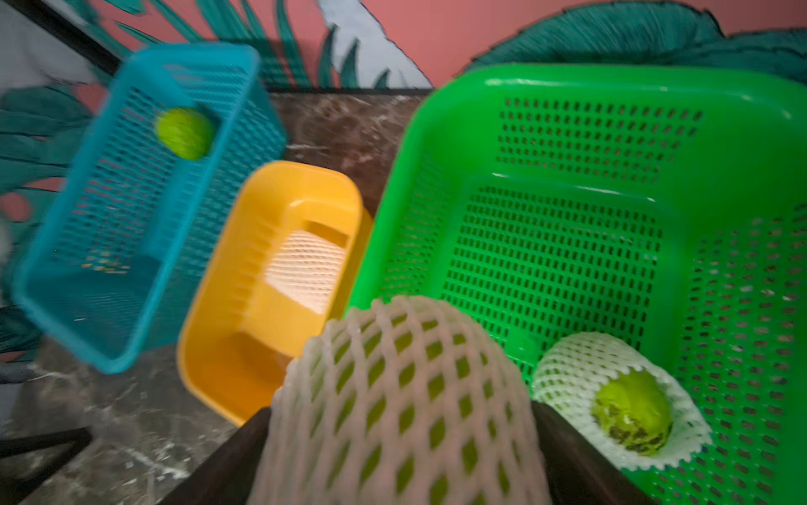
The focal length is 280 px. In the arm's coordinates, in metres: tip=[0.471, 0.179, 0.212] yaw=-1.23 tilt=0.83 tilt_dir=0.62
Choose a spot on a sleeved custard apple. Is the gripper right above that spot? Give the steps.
Sleeved custard apple: pixel (392, 349)
Spot straight below the gripper: (401, 421)
Gap right in the picture ~ 0.007 m (measured in the arm's xy plane; from this camera angle, the point appears left of the landing spot)
Gap up in the picture ~ 0.020 m
Picture right, in the arm's axes = (cos(yaw), sin(yaw)) = (cos(-1.23), sin(-1.23)) = (0.334, -0.942)
Picture up, in the arm's axes = (-sin(yaw), cos(yaw)) = (0.942, 0.334)
Move = gap right * picture right + gap up * picture up = 0.007 * (0.334, -0.942) + 0.020 * (0.942, 0.334) = (0.021, 0.000) m
Target = tip + move = (0.471, 0.179) + (0.021, 0.000) = (0.492, 0.179) m
Distance to move = sqrt(0.021**2 + 0.000**2) = 0.021 m
Lined up (within 0.02 m)? 0.021 >= 0.02, so no
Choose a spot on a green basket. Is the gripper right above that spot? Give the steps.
Green basket: pixel (611, 78)
Spot straight below the gripper: (401, 421)
Gap right in the picture ~ 0.124 m
Gap up in the picture ~ 0.189 m
Picture right, in the arm's axes = (cos(yaw), sin(yaw)) = (cos(-1.23), sin(-1.23)) = (0.334, -0.942)
Picture up, in the arm's axes = (-sin(yaw), cos(yaw)) = (0.942, 0.334)
Move = gap right * picture right + gap up * picture up = 0.124 * (0.334, -0.942) + 0.189 * (0.942, 0.334) = (0.219, -0.054) m
Target = tip + move = (0.471, 0.179) + (0.219, -0.054) = (0.690, 0.125) m
Distance to move = sqrt(0.219**2 + (-0.054)**2) = 0.226 m
Lined up (within 0.02 m)? 0.226 >= 0.02, so no
